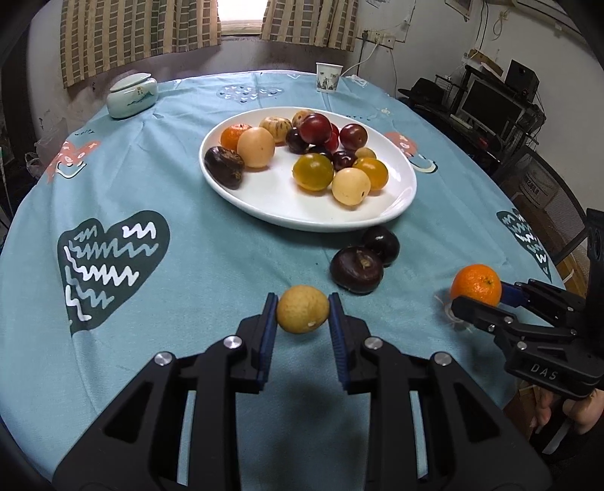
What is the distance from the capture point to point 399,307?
17.4 cm

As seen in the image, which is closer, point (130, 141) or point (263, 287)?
point (263, 287)

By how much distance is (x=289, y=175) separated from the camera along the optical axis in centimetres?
25.7

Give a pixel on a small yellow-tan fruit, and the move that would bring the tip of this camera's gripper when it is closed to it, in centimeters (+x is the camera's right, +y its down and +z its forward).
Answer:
(302,309), offset (0.1, 0.0, -1.9)

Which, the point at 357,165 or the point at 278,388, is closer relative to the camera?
the point at 278,388

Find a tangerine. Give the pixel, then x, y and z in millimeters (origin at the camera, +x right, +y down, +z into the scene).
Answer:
(476, 283), at (132, 33, 136)

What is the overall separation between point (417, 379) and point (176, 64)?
1.339 m

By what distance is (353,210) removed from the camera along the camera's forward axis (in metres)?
0.232

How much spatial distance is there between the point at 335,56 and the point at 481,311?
1.349 metres

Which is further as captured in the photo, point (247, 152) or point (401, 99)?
point (401, 99)

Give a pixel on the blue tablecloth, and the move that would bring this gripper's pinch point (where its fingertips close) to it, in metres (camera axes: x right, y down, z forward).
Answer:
[211, 264], offset (-0.072, -0.015, 0.047)

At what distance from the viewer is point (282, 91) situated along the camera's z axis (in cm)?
48.9

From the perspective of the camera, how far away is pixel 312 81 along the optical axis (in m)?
0.571

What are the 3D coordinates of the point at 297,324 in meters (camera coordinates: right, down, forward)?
(-0.002, 0.043, 0.111)

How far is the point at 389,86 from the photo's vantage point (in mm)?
1148

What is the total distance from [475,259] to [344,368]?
0.796 feet

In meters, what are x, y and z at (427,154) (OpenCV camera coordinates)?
(0.236, -0.159, 0.367)

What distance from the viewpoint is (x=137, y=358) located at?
0.118 metres

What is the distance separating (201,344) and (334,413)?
3.91 inches

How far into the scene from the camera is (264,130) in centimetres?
23.7
